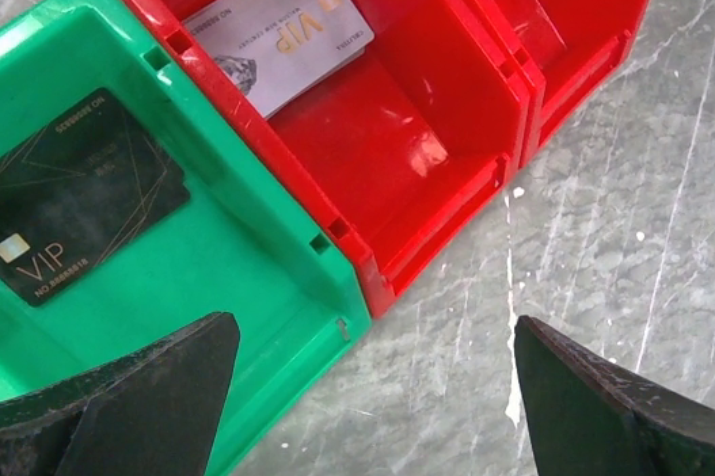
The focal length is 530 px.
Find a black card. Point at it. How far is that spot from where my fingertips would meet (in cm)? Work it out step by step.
Where the fingertips would meet: at (399, 329), depth ≈ 14.9 cm
Black card: at (90, 181), depth ≈ 24.3 cm
Ahead = object depth − fingertip depth = 24.3 − 14.9 = 9.4 cm
Right of the fingertips ≈ -14.2 cm
Down from the fingertips ≈ -5.6 cm
Total distance = √(ahead² + right² + down²) = √(9.4² + (-14.2)² + (-5.6)²) = 17.9 cm
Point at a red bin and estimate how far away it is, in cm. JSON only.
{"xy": [394, 149], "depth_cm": 30.7}
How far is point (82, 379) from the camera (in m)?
0.094
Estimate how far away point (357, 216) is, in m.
0.299
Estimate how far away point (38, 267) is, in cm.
23.5
